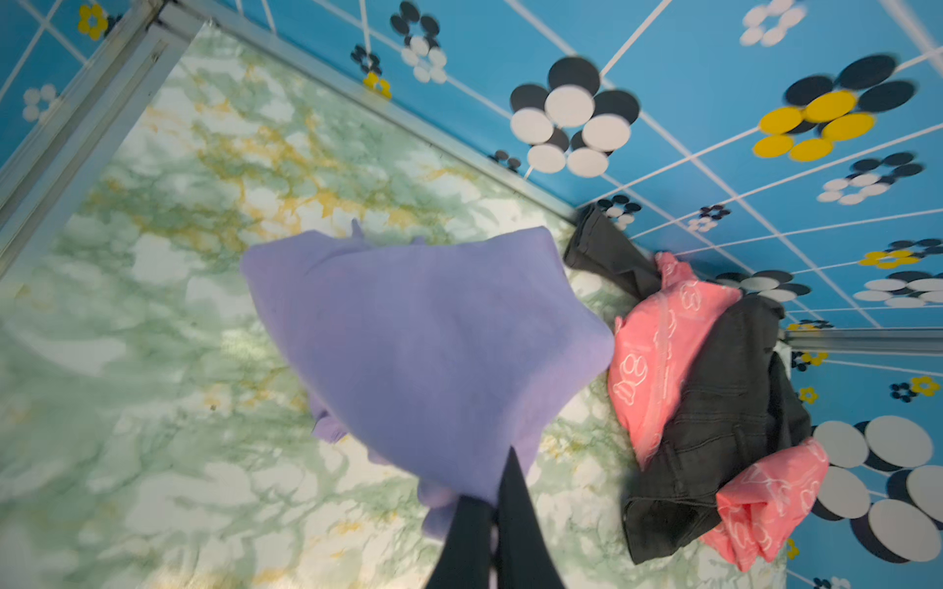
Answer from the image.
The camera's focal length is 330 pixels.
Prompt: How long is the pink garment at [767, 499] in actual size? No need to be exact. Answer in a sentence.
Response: The longest visible dimension of the pink garment at [767, 499] is 20 cm.

